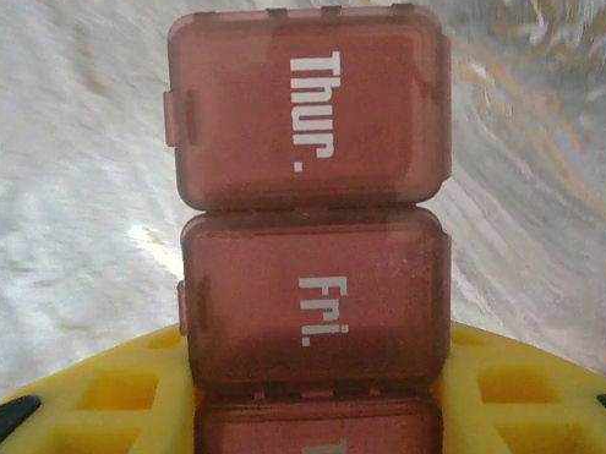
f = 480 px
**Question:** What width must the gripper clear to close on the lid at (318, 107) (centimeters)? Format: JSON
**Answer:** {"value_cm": 2.8}

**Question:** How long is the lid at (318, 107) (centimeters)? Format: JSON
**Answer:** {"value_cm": 4.0}

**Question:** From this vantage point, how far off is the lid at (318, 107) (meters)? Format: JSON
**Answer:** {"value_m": 0.066}

